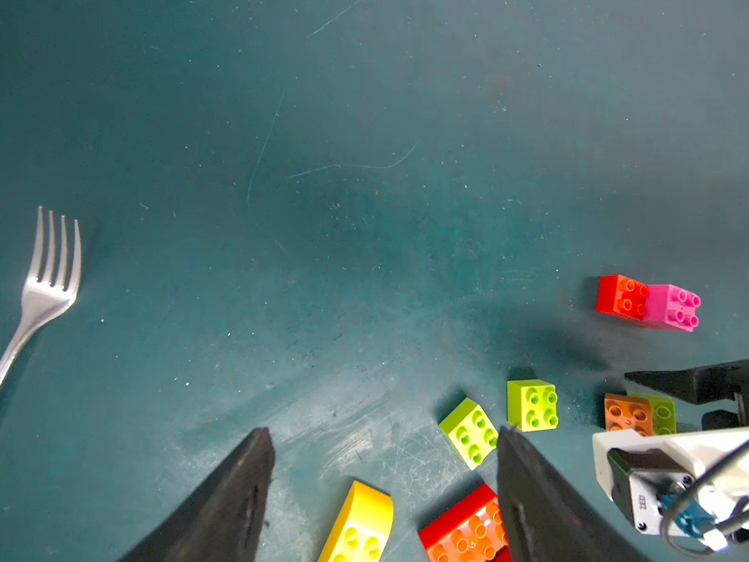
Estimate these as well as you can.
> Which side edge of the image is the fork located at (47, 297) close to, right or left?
Left.
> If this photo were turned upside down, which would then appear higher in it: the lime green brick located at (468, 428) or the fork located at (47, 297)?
The lime green brick.
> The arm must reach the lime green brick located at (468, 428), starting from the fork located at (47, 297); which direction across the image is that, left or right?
Right.
